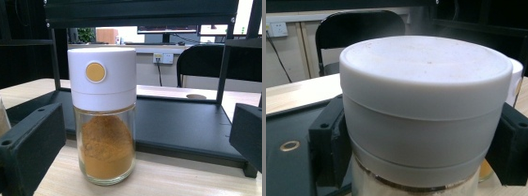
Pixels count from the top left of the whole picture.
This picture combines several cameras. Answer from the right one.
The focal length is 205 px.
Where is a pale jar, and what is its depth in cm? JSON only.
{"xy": [421, 120], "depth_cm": 5.6}
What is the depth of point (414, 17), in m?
1.649
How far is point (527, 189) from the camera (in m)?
0.243
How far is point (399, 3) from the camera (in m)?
0.402
